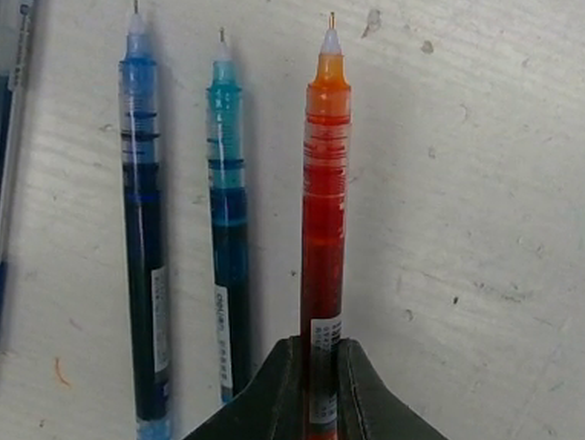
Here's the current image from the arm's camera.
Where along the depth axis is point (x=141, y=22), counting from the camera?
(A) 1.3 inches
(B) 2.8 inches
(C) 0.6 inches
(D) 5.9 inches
(D)

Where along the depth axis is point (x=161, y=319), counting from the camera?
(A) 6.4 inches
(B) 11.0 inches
(A)

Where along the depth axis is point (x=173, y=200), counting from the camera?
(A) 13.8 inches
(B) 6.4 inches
(B)

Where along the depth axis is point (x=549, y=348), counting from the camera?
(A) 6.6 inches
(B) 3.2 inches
(A)

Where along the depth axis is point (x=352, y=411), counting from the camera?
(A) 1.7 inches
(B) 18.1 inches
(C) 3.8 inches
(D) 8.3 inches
(C)

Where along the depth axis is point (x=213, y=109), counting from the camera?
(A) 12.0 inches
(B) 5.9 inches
(B)

